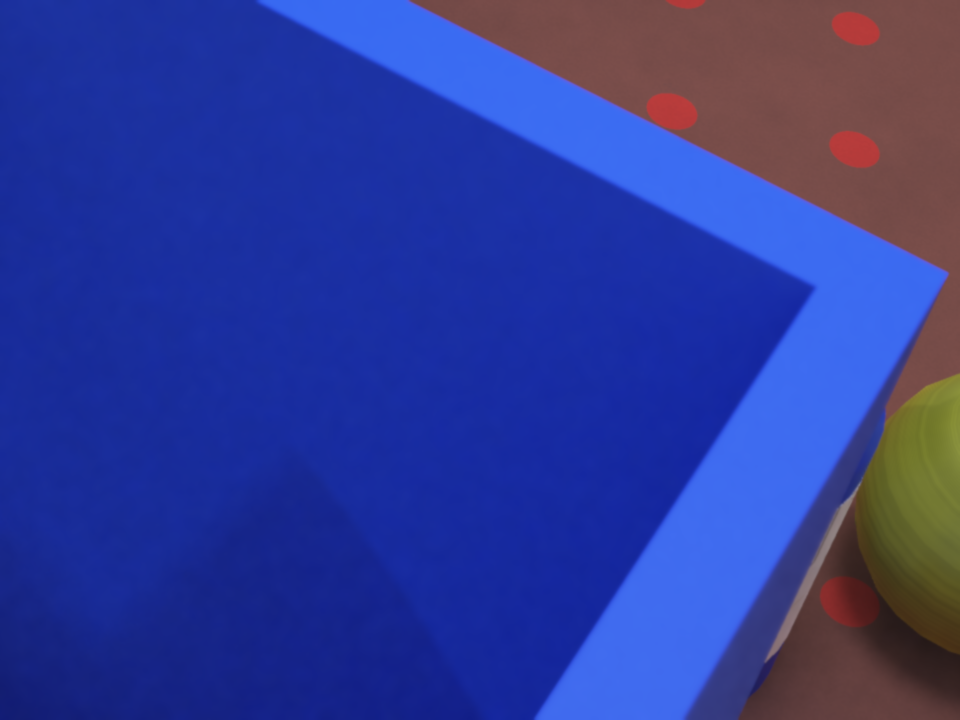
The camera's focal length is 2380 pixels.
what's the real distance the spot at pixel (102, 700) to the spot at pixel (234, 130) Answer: 16.0 cm.
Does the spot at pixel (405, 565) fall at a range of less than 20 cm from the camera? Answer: No.
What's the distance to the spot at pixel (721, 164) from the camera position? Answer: 31.2 cm.
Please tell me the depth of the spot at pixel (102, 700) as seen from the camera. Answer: 45.6 cm.
